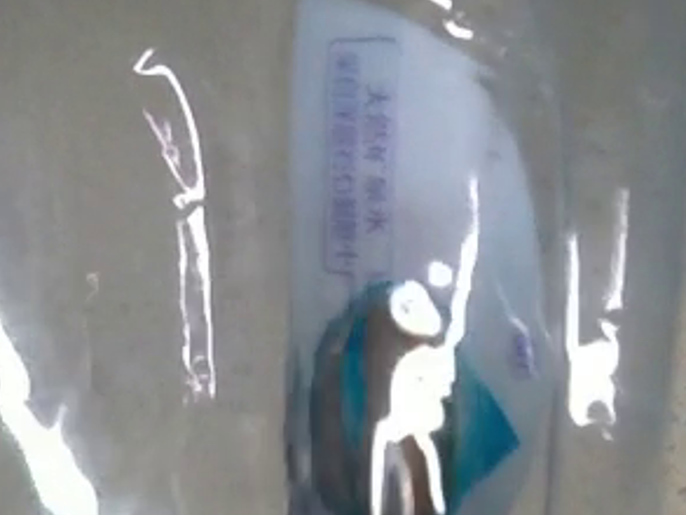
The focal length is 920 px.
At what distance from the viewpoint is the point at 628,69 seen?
29.5 centimetres

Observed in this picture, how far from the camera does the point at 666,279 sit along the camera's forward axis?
0.893 feet

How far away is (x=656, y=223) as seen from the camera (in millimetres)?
280

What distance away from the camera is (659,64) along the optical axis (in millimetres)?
297

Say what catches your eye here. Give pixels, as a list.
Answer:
- bottle (300, 324)
